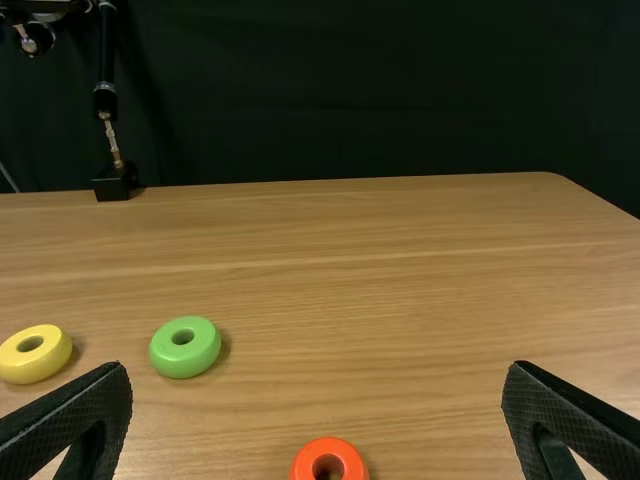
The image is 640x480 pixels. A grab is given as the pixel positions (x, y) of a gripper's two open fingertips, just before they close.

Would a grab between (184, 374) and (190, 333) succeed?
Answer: No

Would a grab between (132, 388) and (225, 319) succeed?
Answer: Yes

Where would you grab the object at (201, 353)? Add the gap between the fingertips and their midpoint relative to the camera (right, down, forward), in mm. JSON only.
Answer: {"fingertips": [[138, 368], [233, 338]], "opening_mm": 73, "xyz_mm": [-98, 87, 302]}

